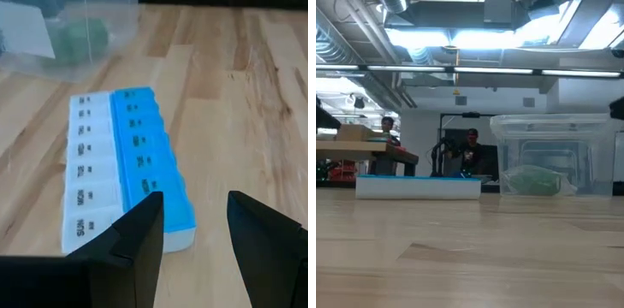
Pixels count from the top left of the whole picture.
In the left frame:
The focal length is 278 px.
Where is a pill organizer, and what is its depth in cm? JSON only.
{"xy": [118, 171], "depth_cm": 22.7}
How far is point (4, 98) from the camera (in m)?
0.363
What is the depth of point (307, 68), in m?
0.416
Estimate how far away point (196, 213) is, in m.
0.234
